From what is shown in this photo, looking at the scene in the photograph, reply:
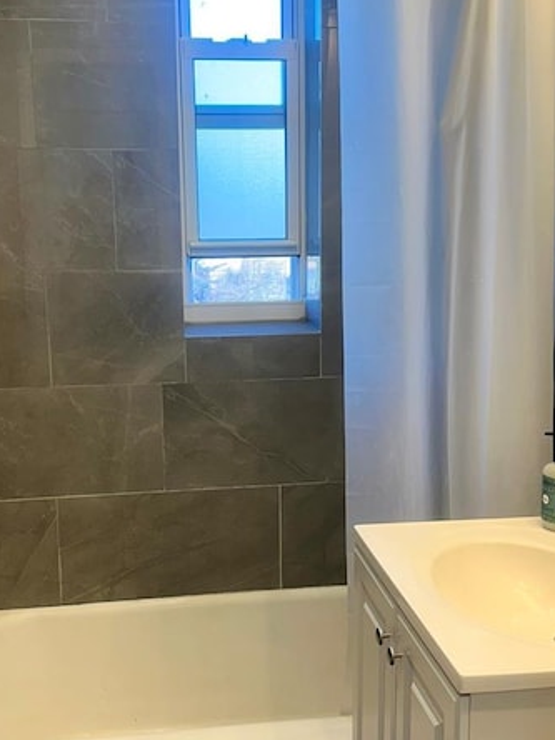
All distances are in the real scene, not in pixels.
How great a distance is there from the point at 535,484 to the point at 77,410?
121 cm

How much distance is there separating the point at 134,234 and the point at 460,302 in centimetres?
92

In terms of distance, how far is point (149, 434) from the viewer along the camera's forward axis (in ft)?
8.60

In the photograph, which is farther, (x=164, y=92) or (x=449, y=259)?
(x=164, y=92)

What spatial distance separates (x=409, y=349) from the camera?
2.04 metres

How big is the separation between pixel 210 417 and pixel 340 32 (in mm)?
1107

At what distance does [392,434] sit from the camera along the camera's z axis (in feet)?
6.81

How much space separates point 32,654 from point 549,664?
66.8 inches

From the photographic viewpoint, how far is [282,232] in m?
2.78

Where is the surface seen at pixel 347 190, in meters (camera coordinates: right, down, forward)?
(0.14, -0.37, 1.99)

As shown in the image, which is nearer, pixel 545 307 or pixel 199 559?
pixel 545 307

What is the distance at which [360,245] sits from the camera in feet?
6.57

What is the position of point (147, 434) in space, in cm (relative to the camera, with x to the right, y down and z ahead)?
(-35, 17, 262)

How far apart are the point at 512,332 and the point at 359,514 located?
51cm

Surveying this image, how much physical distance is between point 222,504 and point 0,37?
52.5 inches

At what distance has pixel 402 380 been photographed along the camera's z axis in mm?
2051

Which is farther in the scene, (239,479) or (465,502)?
(239,479)

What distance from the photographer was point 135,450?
2.63 metres

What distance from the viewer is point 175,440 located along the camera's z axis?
8.64 ft

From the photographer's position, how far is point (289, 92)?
8.89ft

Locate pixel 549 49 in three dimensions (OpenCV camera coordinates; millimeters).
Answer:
(539, -635, 1927)
